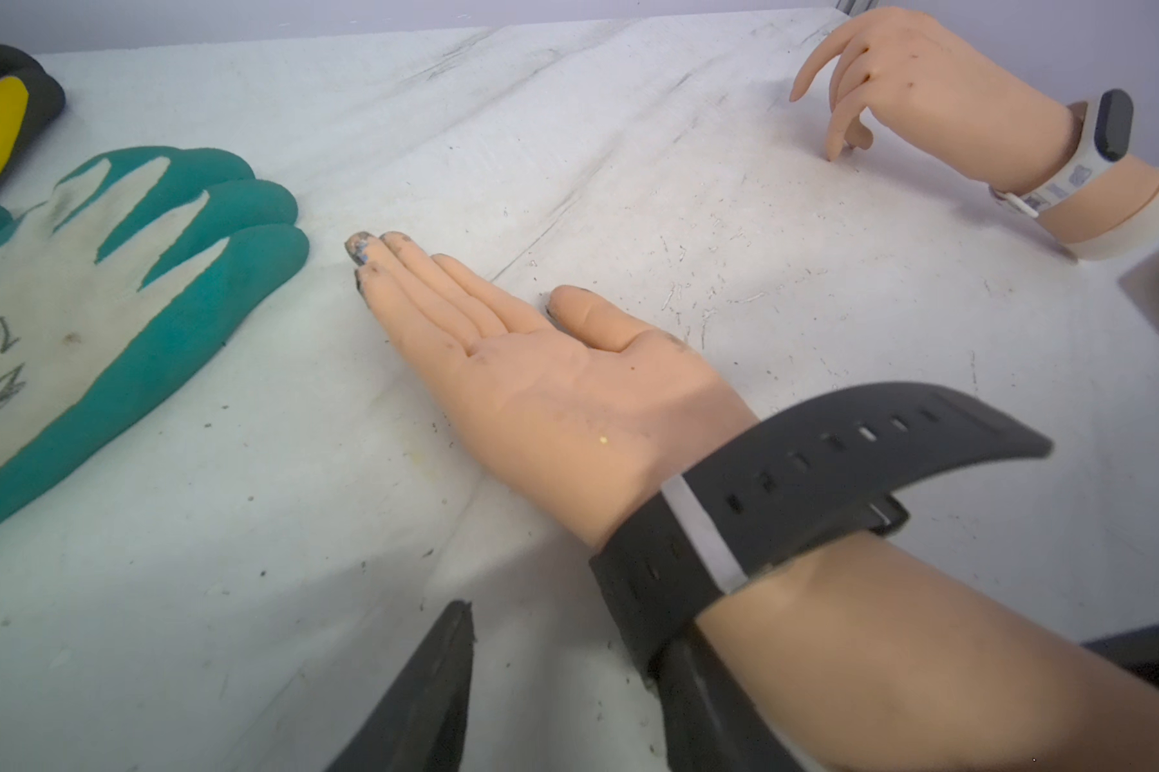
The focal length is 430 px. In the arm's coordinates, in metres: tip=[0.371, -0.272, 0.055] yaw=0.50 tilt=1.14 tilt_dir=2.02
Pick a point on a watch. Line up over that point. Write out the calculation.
Watch: at (799, 484)
Where the gripper would land: (554, 653)
Gap right in the picture ≈ 0.040 m
Gap up in the picture ≈ 0.016 m
Picture right, in the arm's axes = (cos(yaw), sin(yaw)) = (cos(0.50), sin(0.50)) = (0.878, 0.479)
Picture up, in the arm's axes = (-sin(yaw), cos(yaw)) = (-0.479, 0.878)
Move = gap right × picture right + gap up × picture up = 0.040 × (0.878, 0.479) + 0.016 × (-0.479, 0.878) = (0.027, 0.033) m
New position = tip + move = (0.371, -0.272) + (0.027, 0.033) = (0.398, -0.239) m
Length of the move = √(0.027² + 0.033²) = 0.043 m
Lined up already (within 0.02 m)? 0.043 ≥ 0.02, so no
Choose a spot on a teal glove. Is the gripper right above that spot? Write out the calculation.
Teal glove: at (108, 291)
Where the gripper would land: (554, 653)
Gap right in the picture ≈ -0.158 m
Gap up in the picture ≈ 0.095 m
Picture right, in the arm's axes = (cos(yaw), sin(yaw)) = (cos(0.50), sin(0.50)) = (0.878, 0.479)
Picture up, in the arm's axes = (-sin(yaw), cos(yaw)) = (-0.479, 0.878)
Move = gap right × picture right + gap up × picture up = -0.158 × (0.878, 0.479) + 0.095 × (-0.479, 0.878) = (-0.184, 0.008) m
New position = tip + move = (0.371, -0.272) + (-0.184, 0.008) = (0.187, -0.264) m
Length of the move = √((-0.184)² + 0.008²) = 0.184 m
Lined up (within 0.02 m)? 0.184 ≥ 0.02, so no
